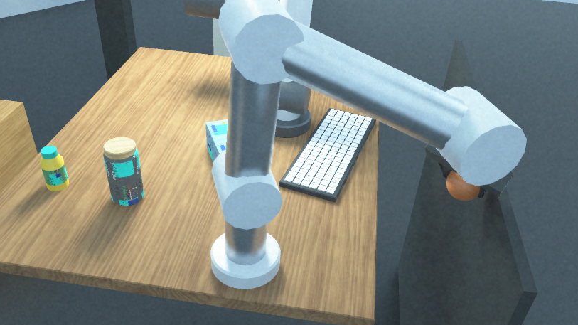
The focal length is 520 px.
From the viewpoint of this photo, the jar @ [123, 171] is 100 cm away.
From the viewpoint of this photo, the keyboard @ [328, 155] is 121 cm away.
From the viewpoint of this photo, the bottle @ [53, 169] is 106 cm away.
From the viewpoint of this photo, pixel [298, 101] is 124 cm away.
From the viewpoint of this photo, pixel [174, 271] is 93 cm away.
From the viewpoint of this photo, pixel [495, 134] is 64 cm away.
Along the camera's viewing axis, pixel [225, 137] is 116 cm out.
